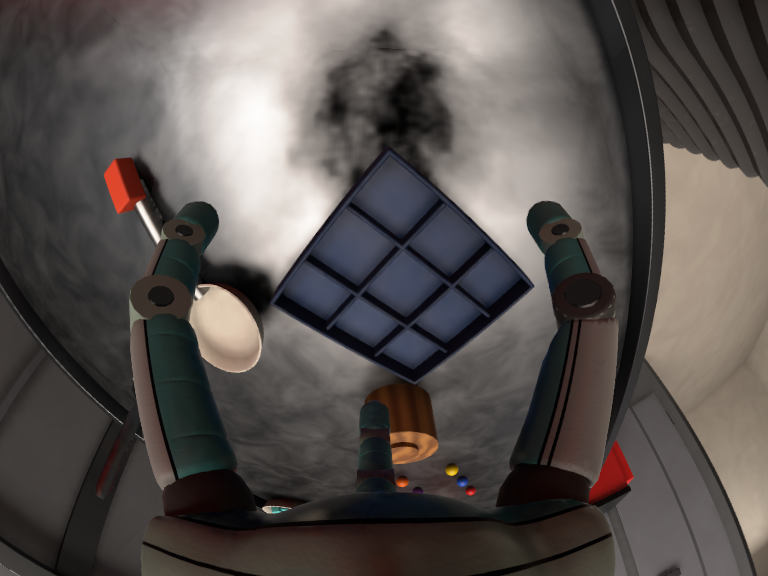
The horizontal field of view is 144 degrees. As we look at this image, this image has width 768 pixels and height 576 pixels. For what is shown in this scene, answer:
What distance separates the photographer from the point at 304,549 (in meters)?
0.021

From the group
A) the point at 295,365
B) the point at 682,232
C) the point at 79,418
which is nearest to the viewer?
the point at 295,365

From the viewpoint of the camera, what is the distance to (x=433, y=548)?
2.0 centimetres

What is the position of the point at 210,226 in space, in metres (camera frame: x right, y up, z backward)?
(-0.066, 0.023, -0.101)

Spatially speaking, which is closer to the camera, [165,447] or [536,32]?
[165,447]

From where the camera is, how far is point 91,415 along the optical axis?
546mm

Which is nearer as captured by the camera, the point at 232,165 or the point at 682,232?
the point at 232,165

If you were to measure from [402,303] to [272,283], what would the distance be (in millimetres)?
99

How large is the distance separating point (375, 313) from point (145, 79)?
0.245 m

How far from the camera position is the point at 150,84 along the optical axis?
0.423 ft

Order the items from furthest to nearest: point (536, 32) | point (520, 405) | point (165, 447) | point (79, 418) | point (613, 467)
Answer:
point (613, 467) → point (79, 418) → point (520, 405) → point (536, 32) → point (165, 447)

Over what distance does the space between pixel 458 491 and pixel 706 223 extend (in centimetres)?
205.9

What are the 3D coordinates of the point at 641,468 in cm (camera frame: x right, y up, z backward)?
(151.4, -106.2, -110.8)

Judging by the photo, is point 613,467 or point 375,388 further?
point 613,467

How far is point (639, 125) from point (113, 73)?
373 millimetres

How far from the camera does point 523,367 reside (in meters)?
0.284

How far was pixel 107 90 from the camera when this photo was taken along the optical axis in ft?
0.400

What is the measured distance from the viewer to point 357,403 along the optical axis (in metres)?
0.302

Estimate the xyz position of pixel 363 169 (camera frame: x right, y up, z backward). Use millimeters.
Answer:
(-13, 72, -177)

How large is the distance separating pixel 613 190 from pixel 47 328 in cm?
67.7

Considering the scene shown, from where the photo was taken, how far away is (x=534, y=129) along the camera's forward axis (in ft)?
0.532

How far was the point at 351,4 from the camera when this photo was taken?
119 mm

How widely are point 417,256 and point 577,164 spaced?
135 mm
